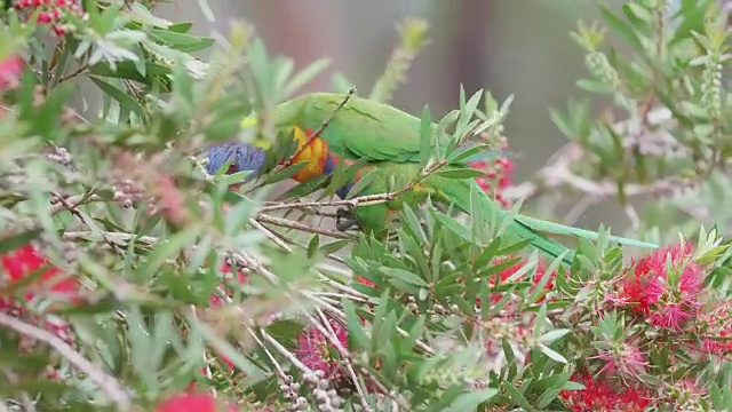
**In the real world, how wide is the green leaf at column 181, row 40?**
around 0.9 centimeters

**would the red bottlebrush flower at column 659, row 287 be more than 10 centimeters across**
nope

**Estimate the distance from the camera to the red bottlebrush flower at column 659, row 287.**
around 72.0 centimeters

**how far is it the thin twig at column 301, row 227 to the green leaf at column 181, row 40**
around 12.8 centimeters

**Say the depth of the green leaf at column 181, row 40.**
around 69.3 centimeters

